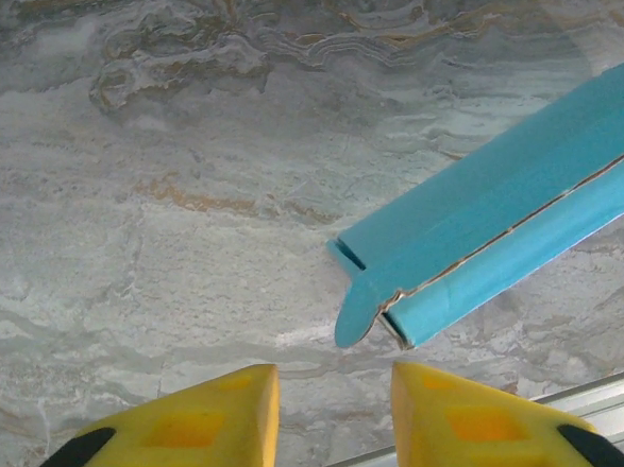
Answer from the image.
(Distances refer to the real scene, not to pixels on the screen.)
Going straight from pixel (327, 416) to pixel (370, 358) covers 50mm.
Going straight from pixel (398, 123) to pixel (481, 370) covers 177mm.
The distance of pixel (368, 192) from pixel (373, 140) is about 32mm.
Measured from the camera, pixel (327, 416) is 284mm away.
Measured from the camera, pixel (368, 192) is 261mm away.
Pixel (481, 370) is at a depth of 283mm.
